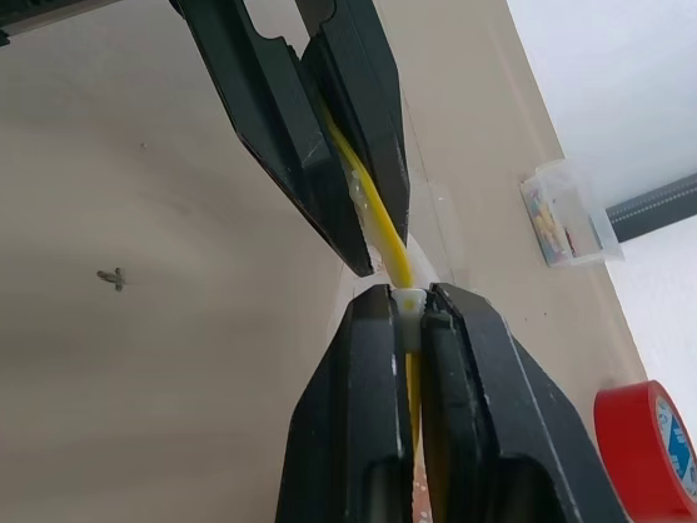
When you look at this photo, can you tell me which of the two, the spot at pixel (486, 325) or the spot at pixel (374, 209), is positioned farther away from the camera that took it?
spot at pixel (374, 209)

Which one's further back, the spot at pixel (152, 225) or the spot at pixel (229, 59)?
spot at pixel (152, 225)

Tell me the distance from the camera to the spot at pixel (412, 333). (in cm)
8.6

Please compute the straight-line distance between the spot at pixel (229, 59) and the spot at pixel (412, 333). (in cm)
6.6

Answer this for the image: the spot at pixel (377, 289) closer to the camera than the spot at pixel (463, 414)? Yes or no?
no

